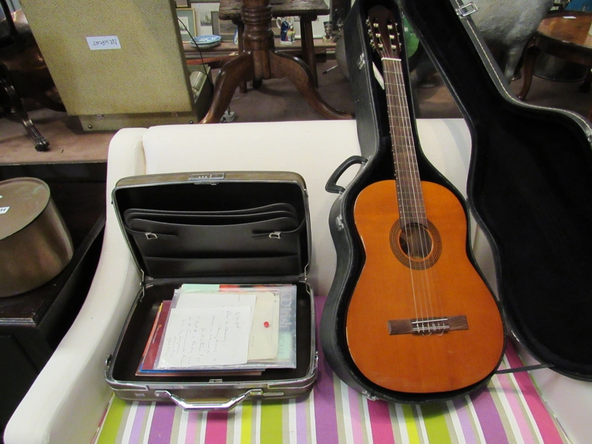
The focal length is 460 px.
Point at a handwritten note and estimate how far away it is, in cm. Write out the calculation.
Pixel: (206, 338)
Opposite edges: (162, 348), (250, 327)
Size in the image = √((250 - 162)² + (348 - 327)²) = 90 px
Actual size ≈ 21.3 cm
Depth = focal length × actual size / size in the image = 460 × 21.3 / 90 = 108.9 cm
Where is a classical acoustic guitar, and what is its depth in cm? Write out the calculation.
Pixel: (416, 268)
Opposite edges: (379, 6), (435, 391)
Size in the image = √((435 - 379)² + (391 - 6)²) = 389 px
Actual size ≈ 89.6 cm
Depth = focal length × actual size / size in the image = 460 × 89.6 / 389 = 106.0 cm
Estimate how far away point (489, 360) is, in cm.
102.8
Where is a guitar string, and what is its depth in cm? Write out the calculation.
Pixel: (413, 193)
Opposite edges: (392, 58), (429, 331)
Size in the image = √((429 - 392)² + (331 - 58)²) = 275 px
Actual size ≈ 66.8 cm
Depth = focal length × actual size / size in the image = 460 × 66.8 / 275 = 111.7 cm
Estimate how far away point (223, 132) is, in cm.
123.2
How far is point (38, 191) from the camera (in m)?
1.075
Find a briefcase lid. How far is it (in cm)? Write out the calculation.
Pixel: (216, 225)
Opposite edges: (117, 216), (310, 233)
Size in the image = √((310 - 117)² + (233 - 216)²) = 194 px
Actual size ≈ 47.1 cm
Depth = focal length × actual size / size in the image = 460 × 47.1 / 194 = 111.7 cm
